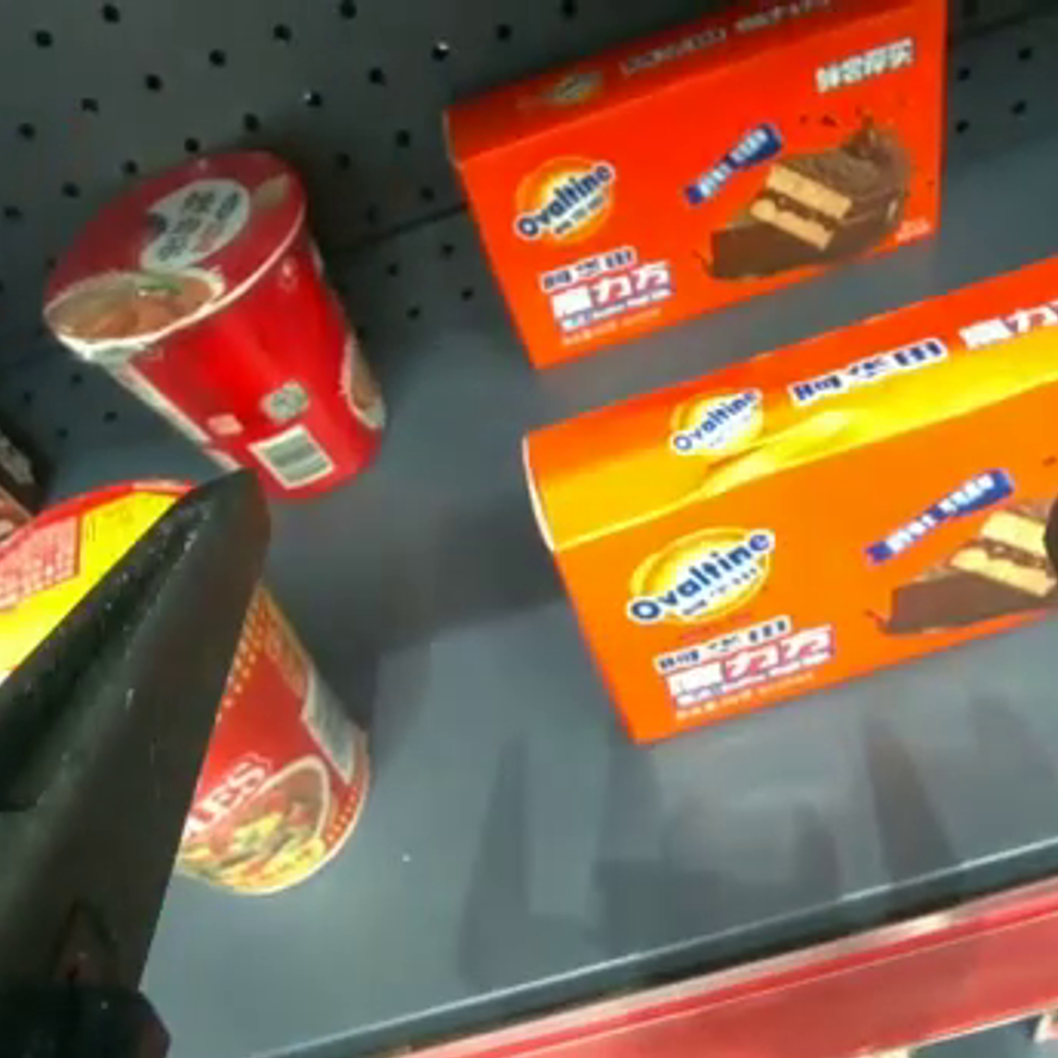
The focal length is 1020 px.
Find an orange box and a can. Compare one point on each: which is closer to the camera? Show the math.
Orange box: pixel (795, 509), depth: about 24.2 cm
Can: pixel (192, 302), depth: about 32.2 cm
Depths: 24.2 < 32.2
Closer: orange box
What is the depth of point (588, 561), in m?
0.24
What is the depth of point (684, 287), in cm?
40.9
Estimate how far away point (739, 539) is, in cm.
24.5
